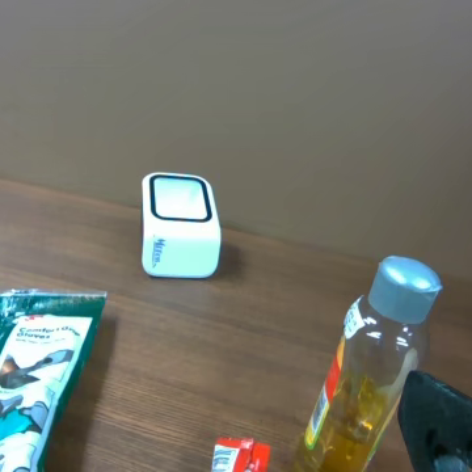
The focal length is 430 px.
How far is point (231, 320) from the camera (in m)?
0.432
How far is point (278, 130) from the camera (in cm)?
56.7
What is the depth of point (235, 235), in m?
0.618
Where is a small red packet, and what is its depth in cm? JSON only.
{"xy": [241, 454], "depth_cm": 24.9}
